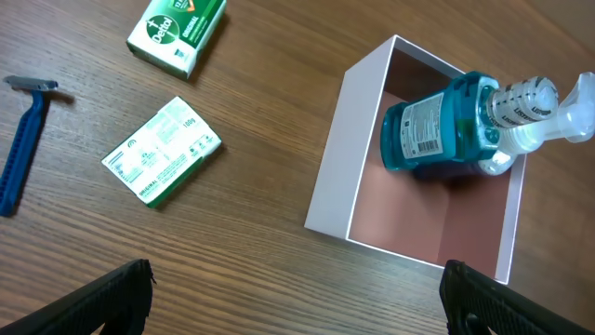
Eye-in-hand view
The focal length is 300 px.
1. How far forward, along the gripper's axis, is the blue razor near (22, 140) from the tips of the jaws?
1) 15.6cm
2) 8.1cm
1
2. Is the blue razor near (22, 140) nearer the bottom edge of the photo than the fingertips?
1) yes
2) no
2
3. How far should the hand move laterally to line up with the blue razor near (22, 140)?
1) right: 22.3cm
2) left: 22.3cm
2
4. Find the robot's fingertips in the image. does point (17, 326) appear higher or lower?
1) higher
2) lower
2
